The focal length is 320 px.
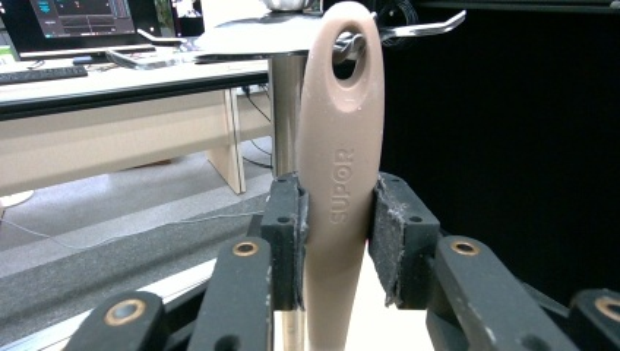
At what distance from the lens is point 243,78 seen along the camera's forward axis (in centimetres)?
112.3

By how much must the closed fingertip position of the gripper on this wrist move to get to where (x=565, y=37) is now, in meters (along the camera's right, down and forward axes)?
(0.628, -0.354, 0.674)

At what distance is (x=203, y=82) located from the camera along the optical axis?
105.0 centimetres

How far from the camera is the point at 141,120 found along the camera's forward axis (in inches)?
57.82

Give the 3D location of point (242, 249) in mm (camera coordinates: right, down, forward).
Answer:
(-15, 17, 72)

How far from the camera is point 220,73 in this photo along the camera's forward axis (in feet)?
3.684

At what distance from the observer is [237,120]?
1.723m

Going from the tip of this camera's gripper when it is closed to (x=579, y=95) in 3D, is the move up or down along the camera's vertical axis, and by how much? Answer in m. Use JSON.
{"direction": "up", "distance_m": 0.209}

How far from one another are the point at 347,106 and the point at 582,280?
1163 mm

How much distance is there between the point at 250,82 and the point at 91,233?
3.964 feet

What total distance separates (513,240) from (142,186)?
2.013 metres

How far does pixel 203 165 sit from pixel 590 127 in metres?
2.080

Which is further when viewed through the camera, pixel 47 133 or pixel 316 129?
pixel 47 133

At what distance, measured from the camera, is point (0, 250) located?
150.4 centimetres

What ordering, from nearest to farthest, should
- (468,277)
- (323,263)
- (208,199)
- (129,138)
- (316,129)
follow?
(468,277) → (316,129) → (323,263) → (129,138) → (208,199)

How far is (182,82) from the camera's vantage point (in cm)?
101.2

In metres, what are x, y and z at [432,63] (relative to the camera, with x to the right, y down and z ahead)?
(0.423, -0.390, 1.097)

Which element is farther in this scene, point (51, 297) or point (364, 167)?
point (51, 297)

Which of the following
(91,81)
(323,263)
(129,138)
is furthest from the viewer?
(129,138)

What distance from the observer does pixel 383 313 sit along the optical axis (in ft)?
1.548

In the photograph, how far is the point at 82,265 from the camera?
4.715 ft

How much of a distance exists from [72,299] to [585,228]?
1815mm

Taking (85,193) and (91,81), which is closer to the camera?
(91,81)

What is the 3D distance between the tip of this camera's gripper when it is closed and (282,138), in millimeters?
51

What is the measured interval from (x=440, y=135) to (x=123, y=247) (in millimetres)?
1525

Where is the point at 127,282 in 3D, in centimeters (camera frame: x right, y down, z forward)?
(-78.8, 46.3, 136.3)

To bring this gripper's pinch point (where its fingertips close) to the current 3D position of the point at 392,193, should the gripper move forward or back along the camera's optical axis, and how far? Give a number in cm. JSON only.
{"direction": "back", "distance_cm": 2.2}
